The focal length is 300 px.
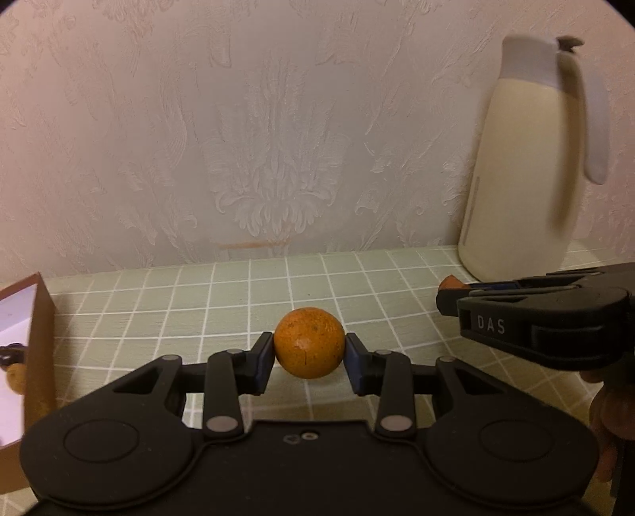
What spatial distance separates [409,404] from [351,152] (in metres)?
0.288

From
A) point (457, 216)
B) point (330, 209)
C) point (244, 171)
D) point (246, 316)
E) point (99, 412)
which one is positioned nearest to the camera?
point (99, 412)

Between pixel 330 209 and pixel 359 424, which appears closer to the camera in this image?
pixel 359 424

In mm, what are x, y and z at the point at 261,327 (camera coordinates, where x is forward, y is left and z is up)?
(231, 40, -47)

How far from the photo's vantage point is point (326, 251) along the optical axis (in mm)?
360

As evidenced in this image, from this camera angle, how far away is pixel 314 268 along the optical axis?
0.990 feet

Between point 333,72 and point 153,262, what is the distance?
11.83 inches

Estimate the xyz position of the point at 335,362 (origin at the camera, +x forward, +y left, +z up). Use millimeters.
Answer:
(138, -11, -45)

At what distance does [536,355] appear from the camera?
83 millimetres

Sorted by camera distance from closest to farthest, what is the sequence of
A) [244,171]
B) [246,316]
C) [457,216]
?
[246,316] → [244,171] → [457,216]

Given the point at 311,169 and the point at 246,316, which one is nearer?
the point at 246,316

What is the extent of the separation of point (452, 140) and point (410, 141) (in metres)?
0.060

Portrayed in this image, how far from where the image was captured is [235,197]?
12.17 inches

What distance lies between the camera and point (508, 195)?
0.755 ft

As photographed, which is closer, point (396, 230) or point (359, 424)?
point (359, 424)

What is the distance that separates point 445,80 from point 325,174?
19.0cm

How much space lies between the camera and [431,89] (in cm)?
27.4

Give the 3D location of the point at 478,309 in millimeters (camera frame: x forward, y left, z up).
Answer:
(117, -75, -18)

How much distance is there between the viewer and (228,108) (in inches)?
10.17

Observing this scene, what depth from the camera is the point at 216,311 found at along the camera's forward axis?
0.246 metres

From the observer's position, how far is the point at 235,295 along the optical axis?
26.7 cm

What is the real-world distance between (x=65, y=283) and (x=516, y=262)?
533 millimetres

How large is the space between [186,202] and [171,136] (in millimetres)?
77
